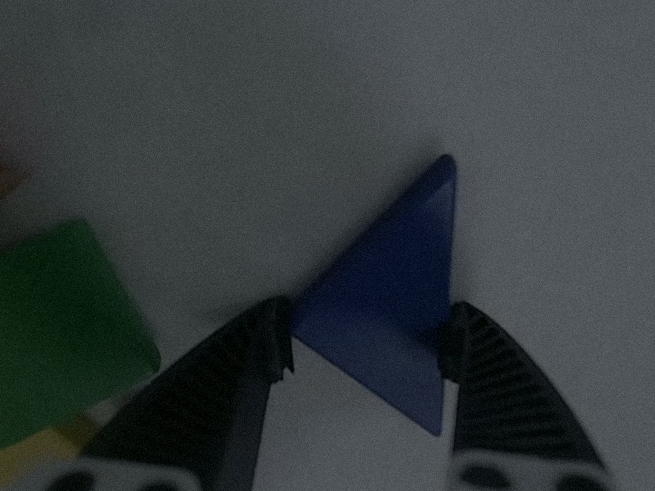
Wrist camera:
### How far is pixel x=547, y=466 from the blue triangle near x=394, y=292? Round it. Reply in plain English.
The direct distance between pixel x=547, y=466 and the blue triangle near x=394, y=292 works out to 2 in.

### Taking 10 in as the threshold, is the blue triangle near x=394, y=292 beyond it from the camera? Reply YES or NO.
NO

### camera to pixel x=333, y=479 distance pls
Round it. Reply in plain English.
In camera coordinates, pixel x=333, y=479 has a depth of 6 in.

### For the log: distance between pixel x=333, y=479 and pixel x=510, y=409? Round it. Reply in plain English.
The real-world distance between pixel x=333, y=479 and pixel x=510, y=409 is approximately 3 in.

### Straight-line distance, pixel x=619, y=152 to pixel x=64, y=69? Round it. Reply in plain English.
The direct distance between pixel x=619, y=152 and pixel x=64, y=69 works out to 5 in.

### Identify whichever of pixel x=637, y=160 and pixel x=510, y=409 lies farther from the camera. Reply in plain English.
Between pixel x=637, y=160 and pixel x=510, y=409, the more distant from the lens is pixel x=637, y=160.

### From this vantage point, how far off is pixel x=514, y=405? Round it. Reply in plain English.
Pixel x=514, y=405 is at a depth of 4 in.

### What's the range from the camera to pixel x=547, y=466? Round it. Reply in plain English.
Pixel x=547, y=466 sits 3 in from the camera.

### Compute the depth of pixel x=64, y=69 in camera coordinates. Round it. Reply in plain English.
The distance from the camera to pixel x=64, y=69 is 4 in.

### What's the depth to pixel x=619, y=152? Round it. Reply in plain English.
Pixel x=619, y=152 has a depth from the camera of 5 in.

